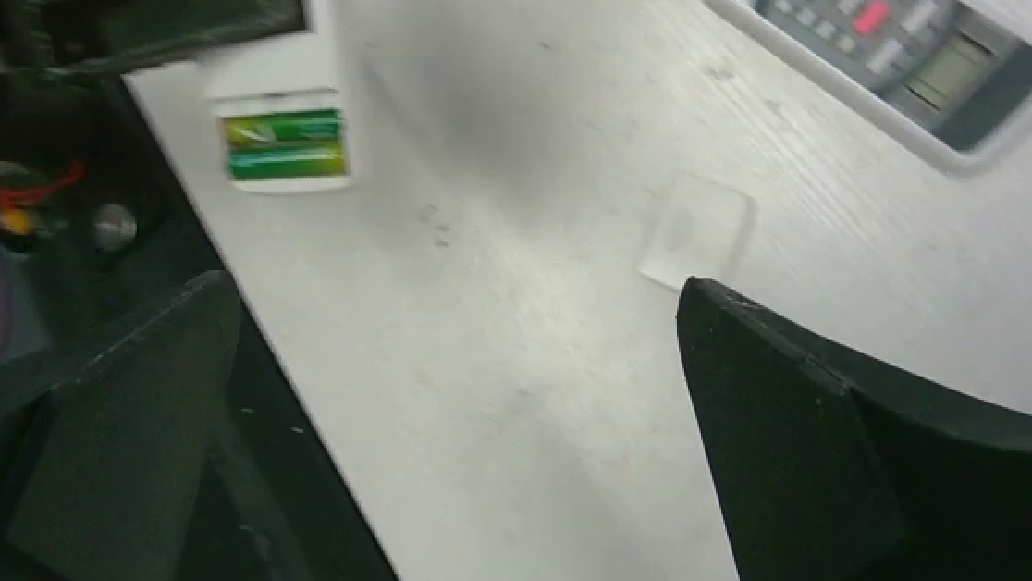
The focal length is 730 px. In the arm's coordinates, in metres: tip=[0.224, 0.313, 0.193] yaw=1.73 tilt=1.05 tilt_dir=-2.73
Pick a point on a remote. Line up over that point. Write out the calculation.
Remote: pixel (910, 56)
Where the gripper would land: (629, 296)
Offset right in the image ≈ 0.112 m
Offset up in the image ≈ 0.090 m
Image right, in the arm's axes = (cos(yaw), sin(yaw)) = (cos(1.73), sin(1.73)) = (-0.159, 0.987)
Image up, in the arm's axes = (-sin(yaw), cos(yaw)) = (-0.987, -0.159)
Move = offset right × image right + offset up × image up = 0.112 × (-0.159, 0.987) + 0.090 × (-0.987, -0.159) = (-0.107, 0.096) m
Target = tip + move = (0.224, 0.313) + (-0.107, 0.096) = (0.117, 0.409) m
Length of the move = √((-0.107)² + 0.096²) = 0.144 m
Lined up to begin with (within 0.02 m)? 0.144 ≥ 0.02, so no
